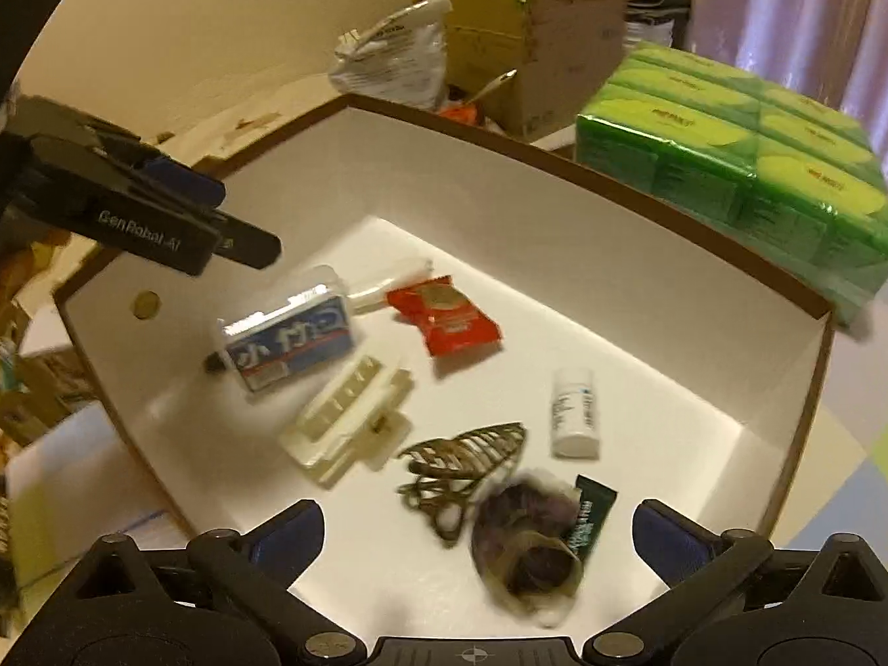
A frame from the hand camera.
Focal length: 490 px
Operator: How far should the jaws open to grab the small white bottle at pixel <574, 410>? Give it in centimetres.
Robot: About 2.6 cm across.
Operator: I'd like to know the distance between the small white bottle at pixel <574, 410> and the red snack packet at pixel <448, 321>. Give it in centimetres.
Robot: Straight line: 9.4 cm.
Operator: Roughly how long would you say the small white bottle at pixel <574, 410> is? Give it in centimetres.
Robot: About 5.1 cm, I think.
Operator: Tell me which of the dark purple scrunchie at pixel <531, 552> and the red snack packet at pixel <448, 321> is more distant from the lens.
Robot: The red snack packet sits farther back.
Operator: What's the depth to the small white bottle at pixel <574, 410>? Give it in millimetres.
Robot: I'd say 262 mm.
